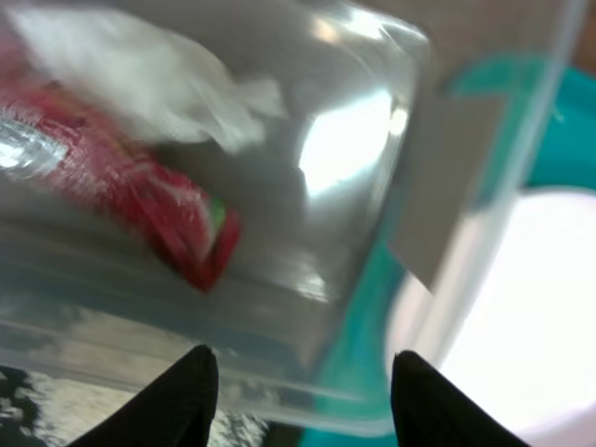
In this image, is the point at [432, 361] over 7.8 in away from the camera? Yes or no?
Yes.
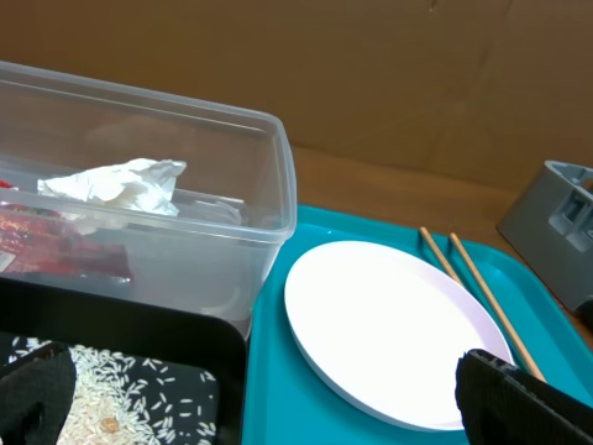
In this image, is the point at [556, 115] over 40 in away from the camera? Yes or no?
No.
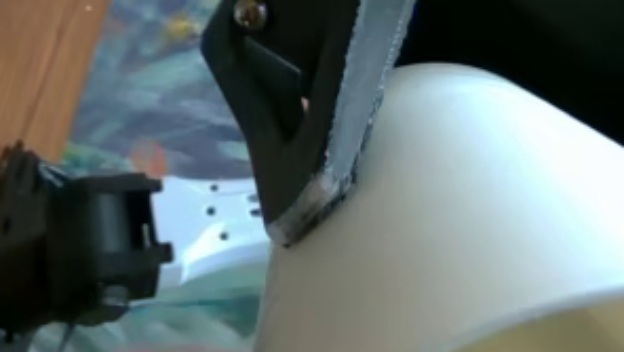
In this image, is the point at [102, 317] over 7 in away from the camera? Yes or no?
Yes.
